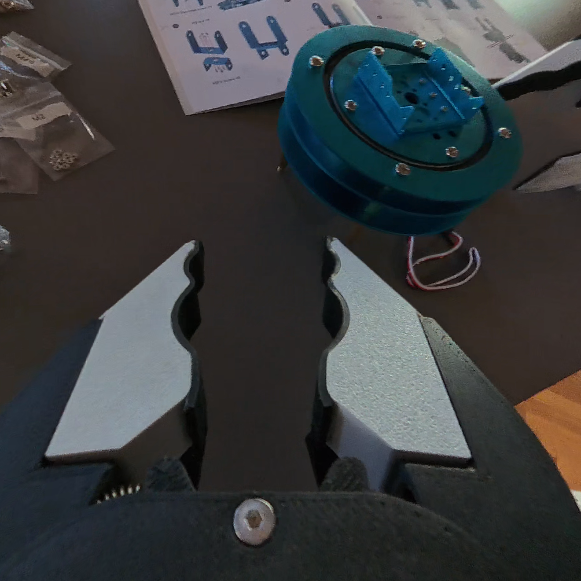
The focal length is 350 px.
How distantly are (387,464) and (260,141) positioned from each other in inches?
8.78

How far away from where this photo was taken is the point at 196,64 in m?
0.251

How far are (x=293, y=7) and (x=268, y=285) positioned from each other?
0.246 metres

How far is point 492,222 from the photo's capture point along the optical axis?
265mm

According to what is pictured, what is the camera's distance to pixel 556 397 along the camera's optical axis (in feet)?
5.494

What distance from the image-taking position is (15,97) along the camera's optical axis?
0.197 meters

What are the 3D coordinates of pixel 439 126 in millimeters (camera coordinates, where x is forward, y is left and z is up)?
(167, -69, 77)

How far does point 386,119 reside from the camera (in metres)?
0.162

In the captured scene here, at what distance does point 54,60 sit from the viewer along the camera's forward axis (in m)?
0.219

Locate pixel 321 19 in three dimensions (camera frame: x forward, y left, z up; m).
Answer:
(0.281, -0.024, 0.222)

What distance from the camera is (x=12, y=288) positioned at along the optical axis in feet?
0.527

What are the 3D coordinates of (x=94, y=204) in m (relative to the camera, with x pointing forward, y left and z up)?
(0.189, 0.111, 0.048)

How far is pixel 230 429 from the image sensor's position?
163 mm

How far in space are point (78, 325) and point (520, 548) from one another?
6.79 inches

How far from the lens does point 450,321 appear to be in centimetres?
21.9
